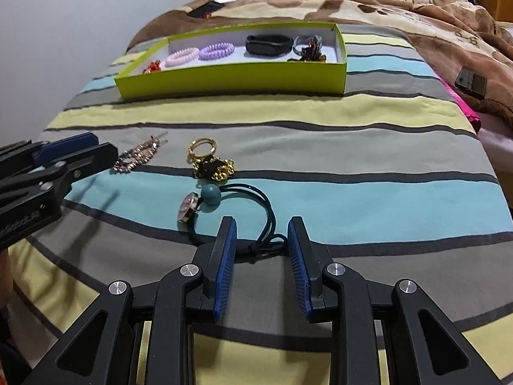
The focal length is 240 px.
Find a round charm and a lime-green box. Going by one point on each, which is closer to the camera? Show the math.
Round charm: pixel (189, 205), depth ≈ 13.8 cm
Lime-green box: pixel (241, 72), depth ≈ 21.8 cm
Comparison: 13.8 < 21.8
Closer: round charm
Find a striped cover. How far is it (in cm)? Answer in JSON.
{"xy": [388, 175], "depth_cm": 14.4}
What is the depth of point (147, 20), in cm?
132.1
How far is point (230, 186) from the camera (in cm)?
15.2
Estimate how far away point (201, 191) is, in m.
0.147
